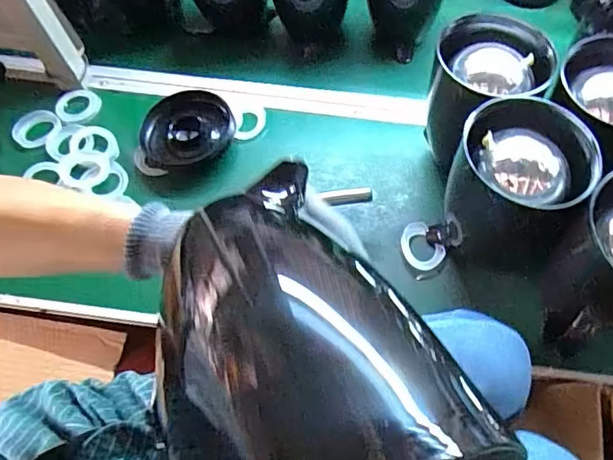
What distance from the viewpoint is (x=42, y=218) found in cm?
35.5

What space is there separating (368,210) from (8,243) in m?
0.406

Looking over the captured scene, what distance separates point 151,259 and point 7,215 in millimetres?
108

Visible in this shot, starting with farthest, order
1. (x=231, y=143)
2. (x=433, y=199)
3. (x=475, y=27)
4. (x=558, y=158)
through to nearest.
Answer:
(x=231, y=143)
(x=433, y=199)
(x=475, y=27)
(x=558, y=158)

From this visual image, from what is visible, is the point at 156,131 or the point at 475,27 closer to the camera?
the point at 475,27

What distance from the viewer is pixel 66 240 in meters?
0.356

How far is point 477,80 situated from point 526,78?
5.6cm

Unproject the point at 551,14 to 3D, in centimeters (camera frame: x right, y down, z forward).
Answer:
(42.3, -37.2, 80.4)

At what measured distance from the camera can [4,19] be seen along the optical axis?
0.731 m

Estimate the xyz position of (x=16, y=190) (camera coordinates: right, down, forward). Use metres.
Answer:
(-0.199, -0.029, 0.376)

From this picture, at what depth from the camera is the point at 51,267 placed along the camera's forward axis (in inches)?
14.80

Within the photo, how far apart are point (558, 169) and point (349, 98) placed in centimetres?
34.4

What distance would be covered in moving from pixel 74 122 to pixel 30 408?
0.398 m

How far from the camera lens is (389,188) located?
2.174 feet

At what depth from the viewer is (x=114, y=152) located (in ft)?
2.322

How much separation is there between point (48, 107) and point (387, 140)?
486 millimetres

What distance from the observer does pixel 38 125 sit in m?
0.745

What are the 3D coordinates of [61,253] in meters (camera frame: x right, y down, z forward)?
(-0.161, 0.014, 0.361)

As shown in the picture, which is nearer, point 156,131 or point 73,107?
point 156,131

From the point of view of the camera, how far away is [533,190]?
475 mm

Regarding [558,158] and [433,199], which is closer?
[558,158]

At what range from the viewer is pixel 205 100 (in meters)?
0.694

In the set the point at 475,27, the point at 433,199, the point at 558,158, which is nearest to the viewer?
the point at 558,158
